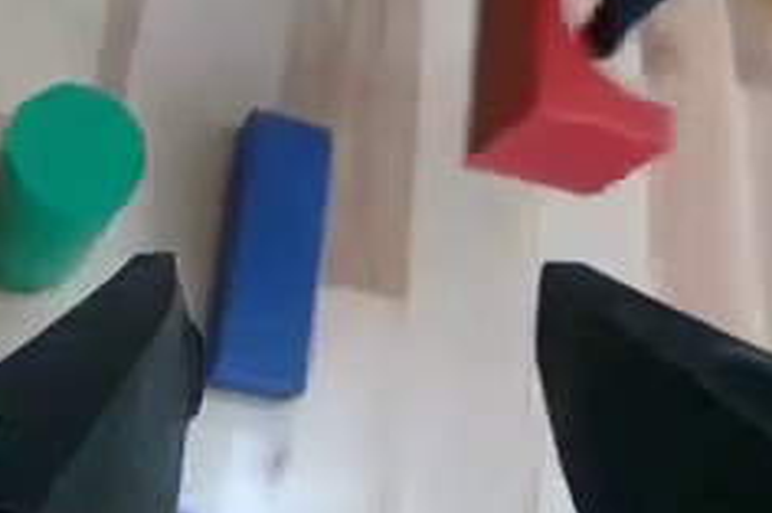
Prompt: Swiping on a touchscreen showing this image from the green round block seen at (67, 174) straight over to the long blue block seen at (269, 276), would the swipe go left or right?
[a] right
[b] left
Response: a

Prompt: If the long blue block seen at (269, 276) is tapped gently on its right side as the camera sees it, so it shifts a bit, are the green round block seen at (67, 174) and the long blue block seen at (269, 276) closer together or further apart afterwards?
[a] closer together
[b] further apart
Response: a

